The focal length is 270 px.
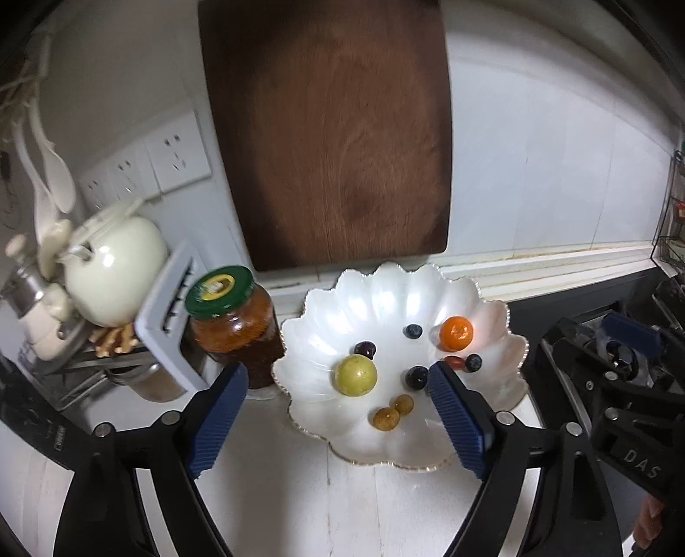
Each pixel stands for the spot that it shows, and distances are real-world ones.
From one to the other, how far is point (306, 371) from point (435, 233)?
235mm

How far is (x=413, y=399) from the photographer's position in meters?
0.274

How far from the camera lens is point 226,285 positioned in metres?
0.260

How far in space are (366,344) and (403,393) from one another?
0.076 metres

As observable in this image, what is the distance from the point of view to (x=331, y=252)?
343 millimetres

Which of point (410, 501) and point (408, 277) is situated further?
point (408, 277)

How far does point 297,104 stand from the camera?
234 millimetres

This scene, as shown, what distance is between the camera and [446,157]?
0.892 ft

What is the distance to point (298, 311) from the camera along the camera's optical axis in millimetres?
420

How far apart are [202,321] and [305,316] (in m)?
0.130

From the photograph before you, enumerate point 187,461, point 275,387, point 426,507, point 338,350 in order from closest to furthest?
point 187,461 → point 426,507 → point 275,387 → point 338,350

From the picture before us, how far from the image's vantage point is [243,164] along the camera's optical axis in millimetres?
269

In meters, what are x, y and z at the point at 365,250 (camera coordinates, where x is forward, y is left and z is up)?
(0.343, -0.029, 0.037)

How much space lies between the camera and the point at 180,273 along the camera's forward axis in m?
0.284

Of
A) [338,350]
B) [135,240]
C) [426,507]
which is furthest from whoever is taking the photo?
[338,350]

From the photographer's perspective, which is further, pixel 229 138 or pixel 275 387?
pixel 275 387

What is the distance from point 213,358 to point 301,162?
238 mm

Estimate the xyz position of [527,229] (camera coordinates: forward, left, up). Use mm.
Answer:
(368, -312, 86)

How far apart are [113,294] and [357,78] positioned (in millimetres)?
349

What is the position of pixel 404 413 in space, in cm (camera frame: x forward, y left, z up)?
(25.2, -6.7, -14.2)

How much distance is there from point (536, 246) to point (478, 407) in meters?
0.451

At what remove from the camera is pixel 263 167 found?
27.4 cm

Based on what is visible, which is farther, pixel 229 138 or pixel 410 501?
pixel 229 138
